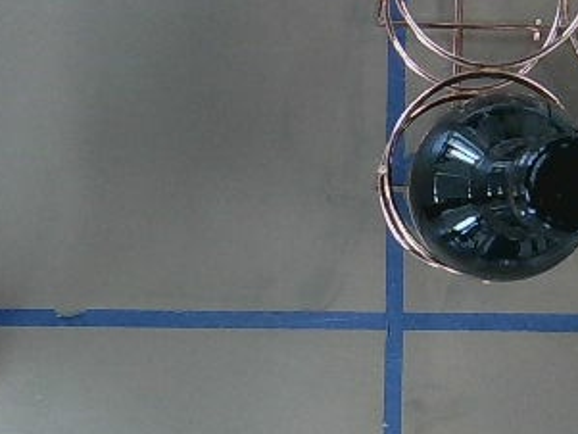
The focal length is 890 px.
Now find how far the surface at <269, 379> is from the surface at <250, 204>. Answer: Roughly 9.9cm in a straight line.
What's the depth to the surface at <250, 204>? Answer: Roughly 49.8cm from the viewpoint.
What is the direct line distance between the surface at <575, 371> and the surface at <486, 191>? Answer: It comes to 23.1cm.
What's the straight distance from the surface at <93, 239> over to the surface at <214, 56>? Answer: Around 12.2cm.
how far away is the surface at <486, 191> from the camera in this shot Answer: That's 29.2cm.
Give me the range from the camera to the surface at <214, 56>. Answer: 50.0cm or so.
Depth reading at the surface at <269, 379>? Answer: Roughly 49.5cm.
